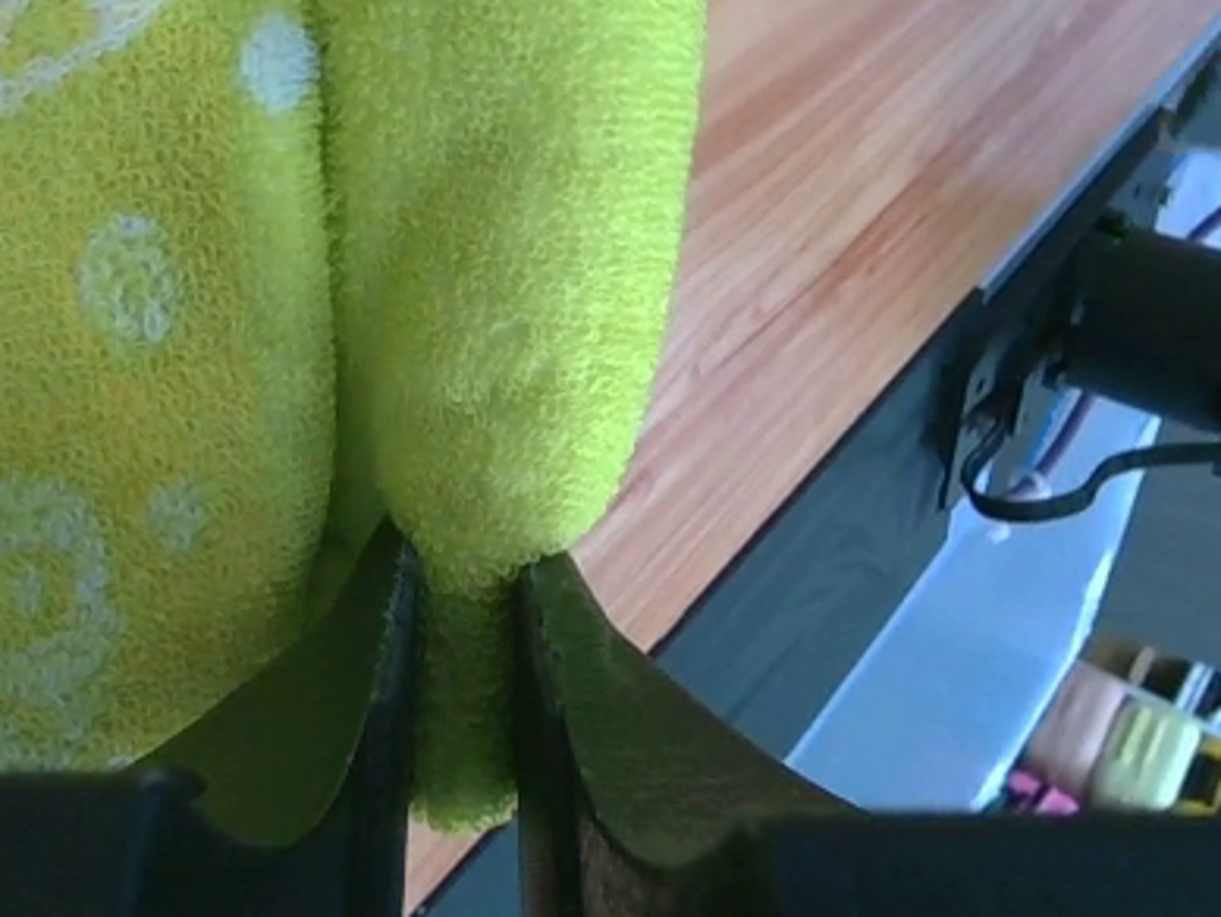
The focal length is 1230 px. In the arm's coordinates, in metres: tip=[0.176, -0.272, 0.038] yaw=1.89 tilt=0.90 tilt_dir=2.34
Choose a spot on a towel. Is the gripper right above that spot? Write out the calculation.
Towel: pixel (73, 89)
Where the gripper would land: (359, 499)
Error right in the image ≈ -0.025 m
Error up in the image ≈ 0.057 m
Image right, in the arm's axes = (cos(yaw), sin(yaw)) = (cos(1.89), sin(1.89)) = (-0.314, 0.949)
Image up, in the arm's axes = (-sin(yaw), cos(yaw)) = (-0.949, -0.314)
Move = error right × image right + error up × image up = -0.025 × (-0.314, 0.949) + 0.057 × (-0.949, -0.314) = (-0.046, -0.042) m
Goal = tip + move = (0.176, -0.272) + (-0.046, -0.042) = (0.130, -0.314) m
Distance to move = √((-0.046)² + (-0.042)²) = 0.062 m
Lined up (within 0.02 m)? 0.062 ≥ 0.02, so no
